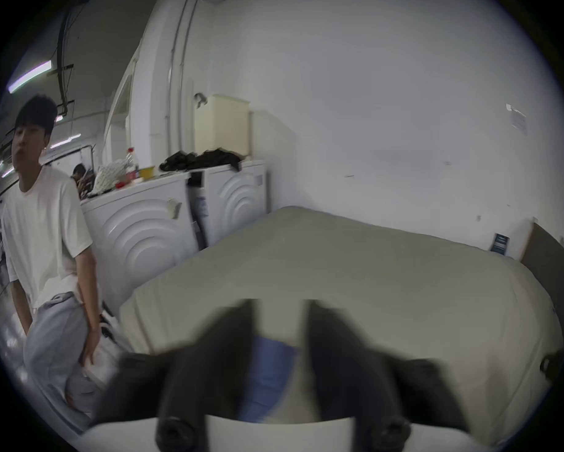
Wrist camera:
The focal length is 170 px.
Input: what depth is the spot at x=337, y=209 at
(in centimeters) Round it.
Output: 120 cm
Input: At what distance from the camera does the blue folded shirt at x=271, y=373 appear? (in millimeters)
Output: 278 mm
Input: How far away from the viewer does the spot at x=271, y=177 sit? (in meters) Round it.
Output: 1.41 m
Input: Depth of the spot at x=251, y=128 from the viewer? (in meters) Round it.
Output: 1.34 m
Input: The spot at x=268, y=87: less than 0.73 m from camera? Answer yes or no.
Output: no
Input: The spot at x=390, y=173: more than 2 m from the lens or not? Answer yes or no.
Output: no
